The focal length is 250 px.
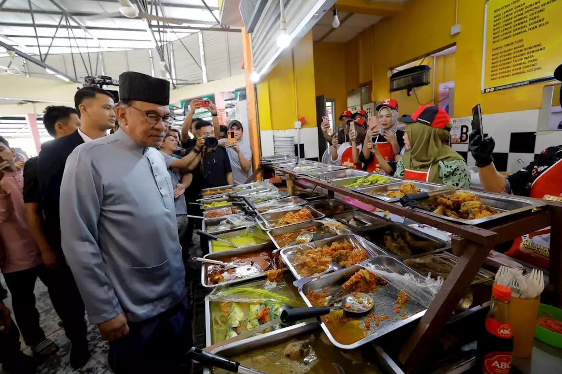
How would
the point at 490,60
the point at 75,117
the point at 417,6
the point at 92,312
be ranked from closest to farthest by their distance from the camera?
the point at 92,312 < the point at 75,117 < the point at 490,60 < the point at 417,6

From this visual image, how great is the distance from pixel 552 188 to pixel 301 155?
424 cm

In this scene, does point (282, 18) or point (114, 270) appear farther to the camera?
point (282, 18)

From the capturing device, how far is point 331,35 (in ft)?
22.2

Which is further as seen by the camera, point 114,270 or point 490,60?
point 490,60

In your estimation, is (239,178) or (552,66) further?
(239,178)

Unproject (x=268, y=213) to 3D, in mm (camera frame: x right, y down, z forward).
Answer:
(-146, 309, 2948)

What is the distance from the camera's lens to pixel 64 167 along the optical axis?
2.17m

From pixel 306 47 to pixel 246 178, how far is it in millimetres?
3183

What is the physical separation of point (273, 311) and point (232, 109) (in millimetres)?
10696

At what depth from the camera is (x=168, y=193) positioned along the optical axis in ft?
6.39

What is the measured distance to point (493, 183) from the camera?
6.70 feet

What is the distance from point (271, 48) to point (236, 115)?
400cm

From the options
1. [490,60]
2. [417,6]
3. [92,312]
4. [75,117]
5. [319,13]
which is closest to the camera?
[92,312]

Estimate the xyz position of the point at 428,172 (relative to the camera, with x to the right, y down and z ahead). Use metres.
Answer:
(1.57, -0.16, 2.69)

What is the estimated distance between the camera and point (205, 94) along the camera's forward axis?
9.71 metres

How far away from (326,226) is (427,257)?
2.91 ft

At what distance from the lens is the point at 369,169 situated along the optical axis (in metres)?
4.24

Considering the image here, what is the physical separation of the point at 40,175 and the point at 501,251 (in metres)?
3.88

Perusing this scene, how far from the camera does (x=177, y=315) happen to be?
6.21 ft

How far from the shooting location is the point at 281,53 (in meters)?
2.99

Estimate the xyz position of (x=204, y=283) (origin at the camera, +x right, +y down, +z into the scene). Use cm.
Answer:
(-55, 69, 181)

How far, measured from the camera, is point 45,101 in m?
9.60
